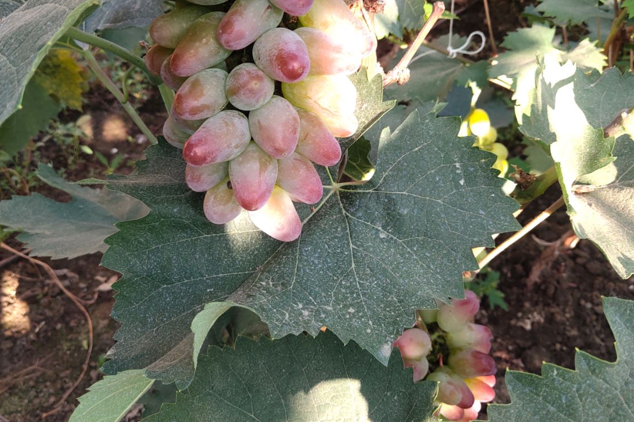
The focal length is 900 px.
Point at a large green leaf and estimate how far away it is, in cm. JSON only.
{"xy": [311, 270], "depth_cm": 34.6}
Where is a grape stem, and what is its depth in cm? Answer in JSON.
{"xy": [413, 48], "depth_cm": 37.9}
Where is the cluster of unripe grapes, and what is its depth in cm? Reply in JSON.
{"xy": [265, 53], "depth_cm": 29.7}
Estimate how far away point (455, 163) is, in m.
0.37
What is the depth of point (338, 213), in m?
0.37
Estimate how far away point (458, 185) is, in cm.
36.6
